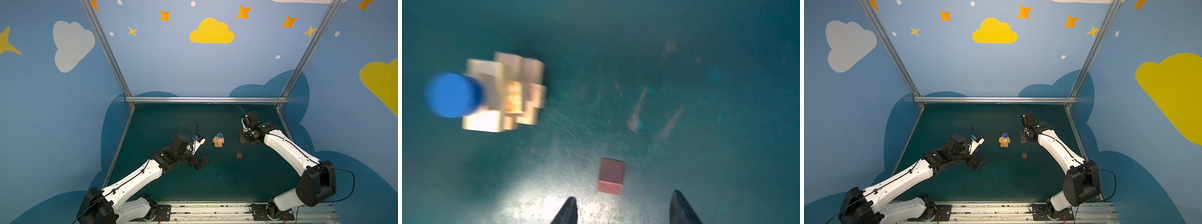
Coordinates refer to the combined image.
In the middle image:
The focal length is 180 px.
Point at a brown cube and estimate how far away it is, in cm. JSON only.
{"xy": [611, 176], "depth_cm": 21.9}
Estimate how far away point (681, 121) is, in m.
0.235
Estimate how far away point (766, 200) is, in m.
0.234
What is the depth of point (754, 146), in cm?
23.5
